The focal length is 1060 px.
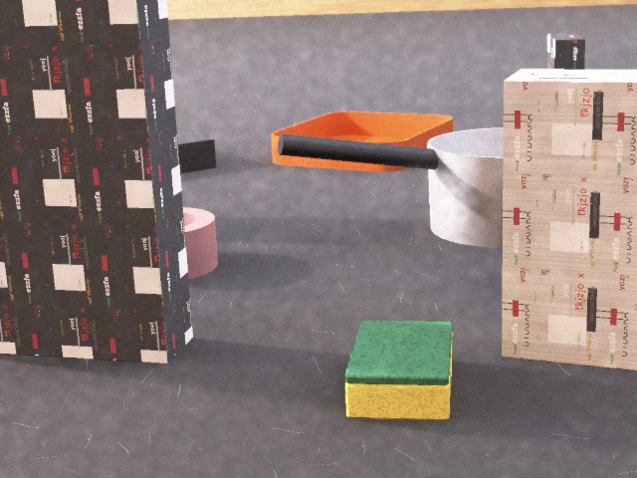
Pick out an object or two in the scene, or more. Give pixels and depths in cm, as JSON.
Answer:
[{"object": "sponge", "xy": [400, 370], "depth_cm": 71.3}]

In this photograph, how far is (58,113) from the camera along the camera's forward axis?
0.79 m

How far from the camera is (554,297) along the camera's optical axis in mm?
782

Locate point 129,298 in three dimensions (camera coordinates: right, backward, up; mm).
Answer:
(-145, -817, -46)

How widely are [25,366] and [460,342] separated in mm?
344

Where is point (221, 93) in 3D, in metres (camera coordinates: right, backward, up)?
(-0.210, -2.292, 0.316)

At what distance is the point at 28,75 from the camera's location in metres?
0.79

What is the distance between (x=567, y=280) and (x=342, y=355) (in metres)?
0.18

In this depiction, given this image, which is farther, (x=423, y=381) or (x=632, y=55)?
(x=632, y=55)

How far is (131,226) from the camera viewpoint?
0.80 metres

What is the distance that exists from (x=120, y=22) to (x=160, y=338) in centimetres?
24.1

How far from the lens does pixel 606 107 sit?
0.73 meters

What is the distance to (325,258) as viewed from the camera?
3.541 ft

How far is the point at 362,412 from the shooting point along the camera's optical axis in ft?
2.34

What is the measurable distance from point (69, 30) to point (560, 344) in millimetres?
429

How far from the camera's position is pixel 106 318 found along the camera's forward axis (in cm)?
82.6

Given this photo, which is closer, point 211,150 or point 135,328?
point 135,328

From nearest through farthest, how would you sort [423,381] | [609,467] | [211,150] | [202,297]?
[609,467]
[423,381]
[202,297]
[211,150]
